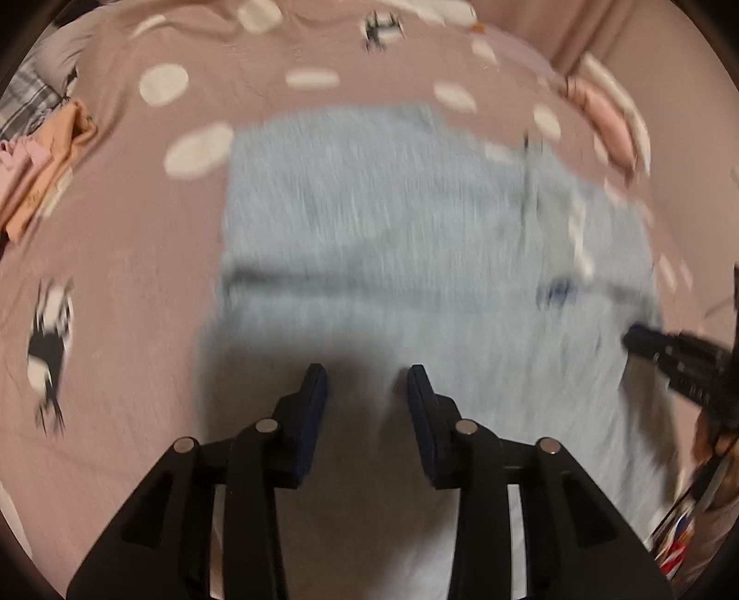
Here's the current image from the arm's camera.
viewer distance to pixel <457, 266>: 6.2 inches
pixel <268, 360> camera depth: 4.6 inches
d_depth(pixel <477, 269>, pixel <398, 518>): 2.5 inches
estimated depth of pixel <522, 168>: 9.4 inches
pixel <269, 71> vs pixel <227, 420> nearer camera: Pixel <227, 420>
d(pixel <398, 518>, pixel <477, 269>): 5.5 inches
